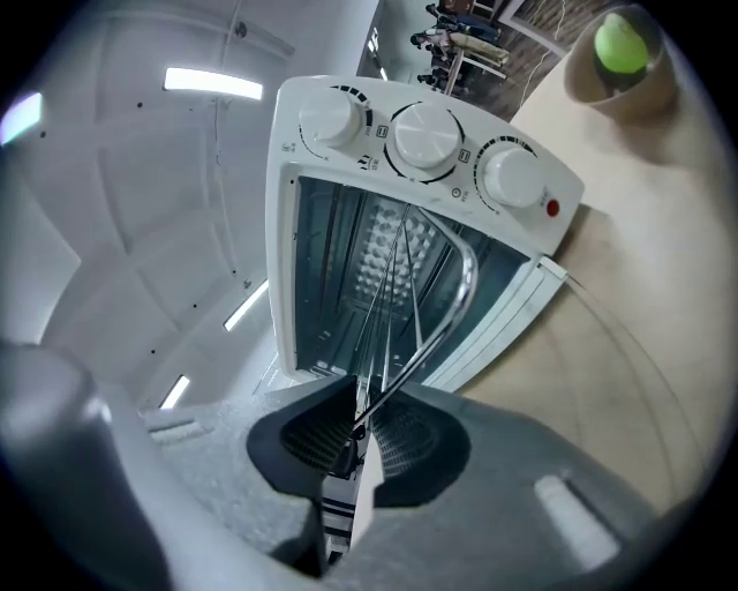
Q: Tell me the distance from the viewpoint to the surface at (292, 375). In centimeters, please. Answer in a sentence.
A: The estimated depth of the surface at (292, 375) from the camera is 30.2 centimetres.
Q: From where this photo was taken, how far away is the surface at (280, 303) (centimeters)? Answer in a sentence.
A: Looking through the camera, the surface at (280, 303) is about 19.5 centimetres away.
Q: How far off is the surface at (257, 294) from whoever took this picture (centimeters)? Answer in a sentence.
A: The camera is separated from the surface at (257, 294) by 311.8 centimetres.
